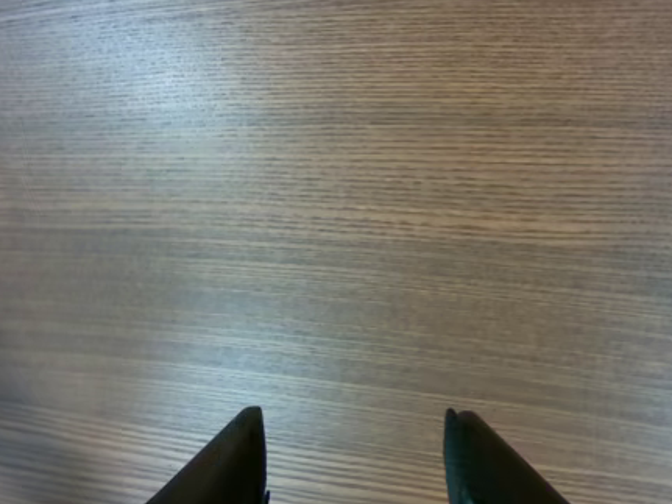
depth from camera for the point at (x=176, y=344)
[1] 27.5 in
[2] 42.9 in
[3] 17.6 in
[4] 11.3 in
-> 4
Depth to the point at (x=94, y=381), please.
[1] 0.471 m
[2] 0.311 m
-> 2
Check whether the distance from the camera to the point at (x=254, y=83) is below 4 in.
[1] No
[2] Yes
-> 1
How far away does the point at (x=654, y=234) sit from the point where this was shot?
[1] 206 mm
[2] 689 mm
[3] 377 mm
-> 1
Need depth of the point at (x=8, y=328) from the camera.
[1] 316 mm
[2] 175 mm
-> 1
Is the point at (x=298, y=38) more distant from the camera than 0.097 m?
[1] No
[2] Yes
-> 2
